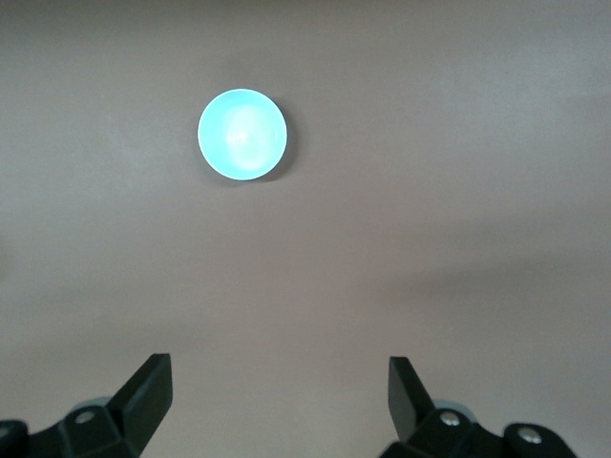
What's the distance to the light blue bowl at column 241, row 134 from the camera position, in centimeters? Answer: About 53 cm.
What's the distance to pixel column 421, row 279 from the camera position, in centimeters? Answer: About 57 cm.
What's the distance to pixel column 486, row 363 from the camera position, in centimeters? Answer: About 59 cm.
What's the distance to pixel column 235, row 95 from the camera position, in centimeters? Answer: About 50 cm.
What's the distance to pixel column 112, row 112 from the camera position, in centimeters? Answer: About 54 cm.
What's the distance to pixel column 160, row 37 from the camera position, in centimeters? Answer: About 52 cm.
